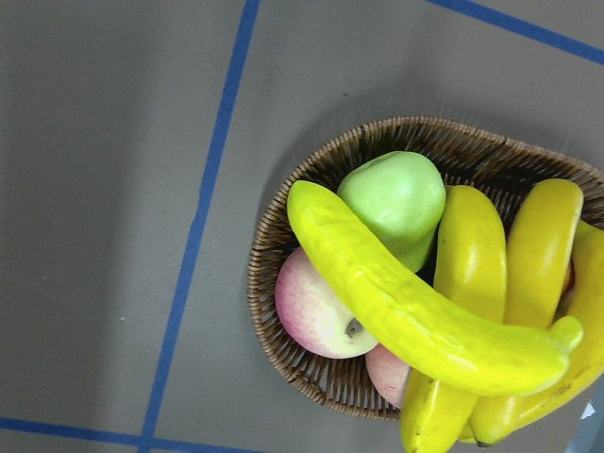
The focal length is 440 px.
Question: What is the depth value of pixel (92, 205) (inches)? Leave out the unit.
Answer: 12.3

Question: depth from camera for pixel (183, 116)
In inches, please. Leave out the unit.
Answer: 12.1

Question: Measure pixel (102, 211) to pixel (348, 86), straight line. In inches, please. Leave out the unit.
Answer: 7.9

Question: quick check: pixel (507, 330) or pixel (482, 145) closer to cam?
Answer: pixel (507, 330)

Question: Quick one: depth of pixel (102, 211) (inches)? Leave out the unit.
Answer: 12.4

